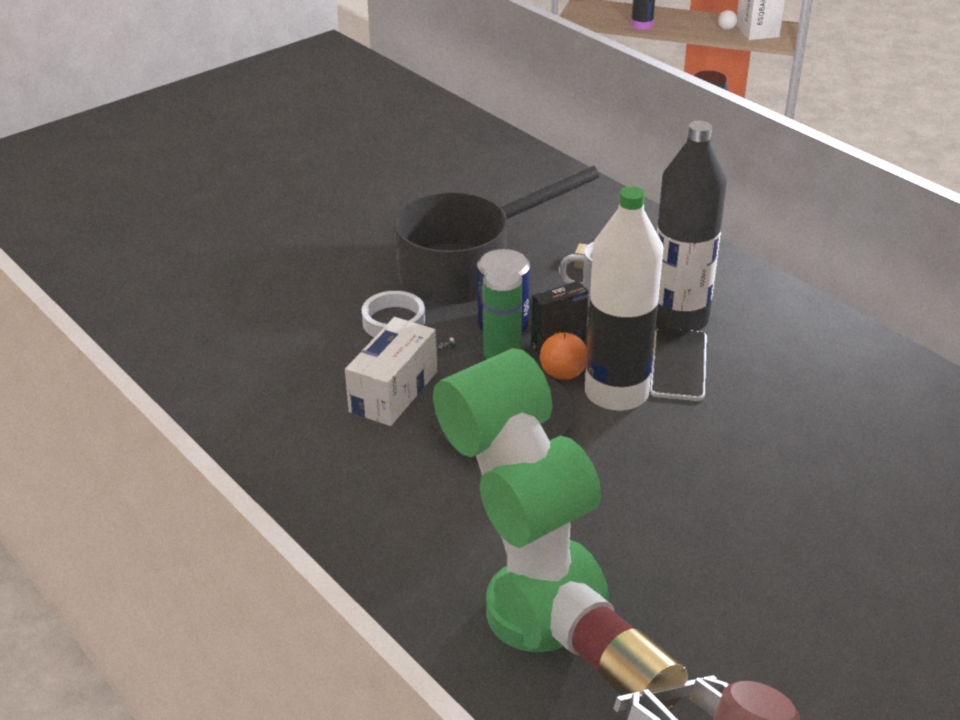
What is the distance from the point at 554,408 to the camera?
1691mm

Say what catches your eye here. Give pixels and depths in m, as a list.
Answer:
- bottle (690, 231): 1.733 m
- pot (460, 231): 2.011 m

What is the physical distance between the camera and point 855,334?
1835 mm

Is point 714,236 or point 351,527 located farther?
point 714,236

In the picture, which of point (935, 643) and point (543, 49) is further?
point (543, 49)

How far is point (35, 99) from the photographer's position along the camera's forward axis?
2330 millimetres

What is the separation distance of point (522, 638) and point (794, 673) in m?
0.29

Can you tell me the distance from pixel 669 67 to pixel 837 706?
46.66 inches

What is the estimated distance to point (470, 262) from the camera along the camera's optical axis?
6.100 feet

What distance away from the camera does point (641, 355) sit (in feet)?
5.43

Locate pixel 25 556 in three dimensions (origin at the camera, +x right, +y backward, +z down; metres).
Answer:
(-0.860, -2.399, 0.372)

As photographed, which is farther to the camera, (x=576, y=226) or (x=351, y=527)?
(x=576, y=226)

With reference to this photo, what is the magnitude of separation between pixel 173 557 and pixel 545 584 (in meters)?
0.51

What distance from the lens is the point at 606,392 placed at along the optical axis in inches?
66.59

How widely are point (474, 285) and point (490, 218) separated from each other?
0.14 metres

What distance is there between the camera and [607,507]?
156.0 cm

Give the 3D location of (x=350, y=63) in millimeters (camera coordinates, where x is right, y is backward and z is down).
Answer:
(-262, -2562, -599)

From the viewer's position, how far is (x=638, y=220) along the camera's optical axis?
5.097ft
